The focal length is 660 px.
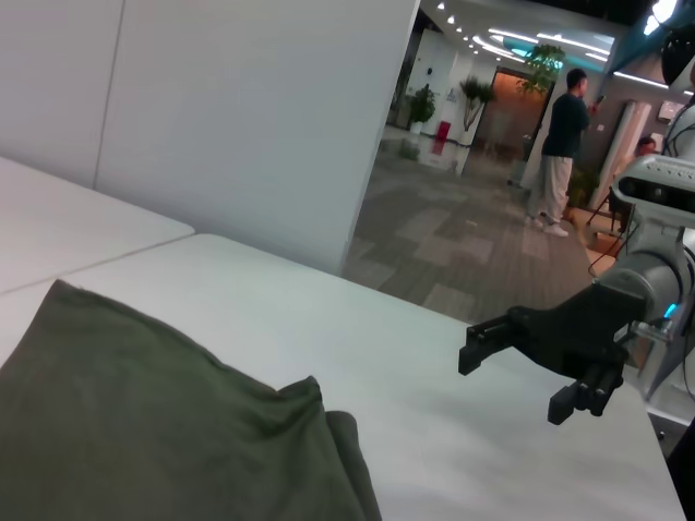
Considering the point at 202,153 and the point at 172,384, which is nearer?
the point at 172,384

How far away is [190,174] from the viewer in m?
0.937

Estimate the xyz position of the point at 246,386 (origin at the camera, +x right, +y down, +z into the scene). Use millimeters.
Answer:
(-76, 94, 495)

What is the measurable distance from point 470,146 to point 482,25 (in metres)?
1.159

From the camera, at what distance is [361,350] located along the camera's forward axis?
2.175ft

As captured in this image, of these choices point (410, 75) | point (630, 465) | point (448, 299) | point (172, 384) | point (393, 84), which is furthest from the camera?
point (410, 75)

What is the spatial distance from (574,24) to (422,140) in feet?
5.828

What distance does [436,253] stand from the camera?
401.5cm

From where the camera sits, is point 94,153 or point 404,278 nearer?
point 94,153

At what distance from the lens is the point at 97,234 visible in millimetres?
781

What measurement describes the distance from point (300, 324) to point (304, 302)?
64 mm

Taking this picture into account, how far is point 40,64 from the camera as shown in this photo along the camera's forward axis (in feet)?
3.123

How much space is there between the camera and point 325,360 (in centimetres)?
61.8

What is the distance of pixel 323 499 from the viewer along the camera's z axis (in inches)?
16.45

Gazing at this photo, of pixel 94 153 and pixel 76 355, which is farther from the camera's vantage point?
pixel 94 153

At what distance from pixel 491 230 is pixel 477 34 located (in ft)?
8.011

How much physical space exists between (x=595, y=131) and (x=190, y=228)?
636.2cm

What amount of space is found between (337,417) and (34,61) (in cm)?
74.4

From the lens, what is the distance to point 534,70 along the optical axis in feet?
21.576

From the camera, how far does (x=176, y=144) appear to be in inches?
36.65

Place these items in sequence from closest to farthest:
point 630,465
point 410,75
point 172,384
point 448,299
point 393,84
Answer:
point 172,384 → point 630,465 → point 393,84 → point 448,299 → point 410,75

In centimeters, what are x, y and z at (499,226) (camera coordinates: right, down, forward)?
(121.1, -27.5, 533.8)

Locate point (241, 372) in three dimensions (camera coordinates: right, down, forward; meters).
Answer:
(-0.087, 0.092, 0.544)
